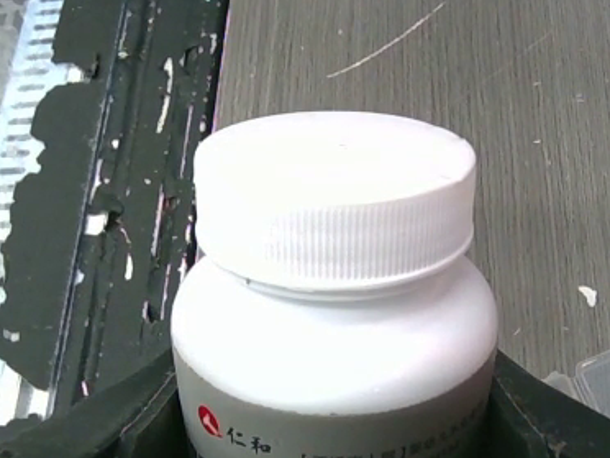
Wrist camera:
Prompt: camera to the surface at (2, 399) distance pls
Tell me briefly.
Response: That's 32 centimeters.

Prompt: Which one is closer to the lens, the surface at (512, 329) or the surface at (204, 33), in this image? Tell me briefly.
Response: It's the surface at (512, 329).

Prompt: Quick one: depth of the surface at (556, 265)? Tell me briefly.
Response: Depth: 29 centimeters.

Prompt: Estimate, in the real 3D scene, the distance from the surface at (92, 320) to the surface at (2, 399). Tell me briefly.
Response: It comes to 6 centimeters.

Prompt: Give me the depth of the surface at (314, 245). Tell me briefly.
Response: 8 centimeters.

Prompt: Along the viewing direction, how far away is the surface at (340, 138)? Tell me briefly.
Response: I'd estimate 9 centimeters.

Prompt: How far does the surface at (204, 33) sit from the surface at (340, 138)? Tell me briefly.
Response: I get 32 centimeters.

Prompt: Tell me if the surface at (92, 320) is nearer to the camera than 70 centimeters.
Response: Yep

